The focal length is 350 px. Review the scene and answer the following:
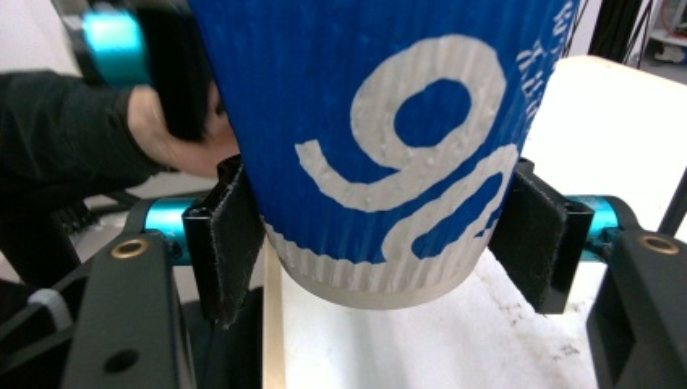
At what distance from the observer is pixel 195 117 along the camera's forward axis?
66 mm

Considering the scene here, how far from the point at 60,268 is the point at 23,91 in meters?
0.205

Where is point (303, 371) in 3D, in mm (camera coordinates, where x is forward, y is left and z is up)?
(207, 23, -105)

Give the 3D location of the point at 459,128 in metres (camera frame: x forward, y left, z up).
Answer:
(0.059, -0.019, 0.011)

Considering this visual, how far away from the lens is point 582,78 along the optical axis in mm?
509

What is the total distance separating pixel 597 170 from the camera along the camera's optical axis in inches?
12.91

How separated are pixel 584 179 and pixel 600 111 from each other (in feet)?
0.524

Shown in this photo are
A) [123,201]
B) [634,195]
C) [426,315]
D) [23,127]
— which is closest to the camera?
[426,315]

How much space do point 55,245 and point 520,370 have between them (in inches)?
17.08

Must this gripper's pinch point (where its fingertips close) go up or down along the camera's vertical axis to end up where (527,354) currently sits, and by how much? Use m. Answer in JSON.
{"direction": "down", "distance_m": 0.085}

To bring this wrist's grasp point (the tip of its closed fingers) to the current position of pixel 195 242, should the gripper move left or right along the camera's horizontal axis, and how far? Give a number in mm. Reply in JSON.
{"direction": "left", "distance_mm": 40}

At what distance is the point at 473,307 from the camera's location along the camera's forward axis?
228 mm

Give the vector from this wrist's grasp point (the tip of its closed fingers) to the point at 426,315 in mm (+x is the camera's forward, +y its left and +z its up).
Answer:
(115, -45, -72)

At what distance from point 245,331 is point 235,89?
286 millimetres

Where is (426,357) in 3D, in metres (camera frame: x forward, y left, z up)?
(0.205, -0.049, -0.095)

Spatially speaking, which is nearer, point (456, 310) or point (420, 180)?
point (420, 180)

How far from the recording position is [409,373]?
19.9 cm

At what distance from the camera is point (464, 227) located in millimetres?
76

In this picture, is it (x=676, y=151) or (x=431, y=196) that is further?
(x=676, y=151)

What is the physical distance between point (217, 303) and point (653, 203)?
13.83 inches

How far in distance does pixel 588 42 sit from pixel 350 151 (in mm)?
1579

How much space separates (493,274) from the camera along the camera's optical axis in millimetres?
247

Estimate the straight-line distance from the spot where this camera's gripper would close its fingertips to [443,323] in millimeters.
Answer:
143

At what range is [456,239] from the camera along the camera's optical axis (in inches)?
3.03

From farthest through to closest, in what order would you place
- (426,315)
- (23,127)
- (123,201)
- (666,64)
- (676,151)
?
(666,64) > (123,201) > (676,151) > (23,127) > (426,315)

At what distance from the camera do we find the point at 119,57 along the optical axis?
0.211 feet
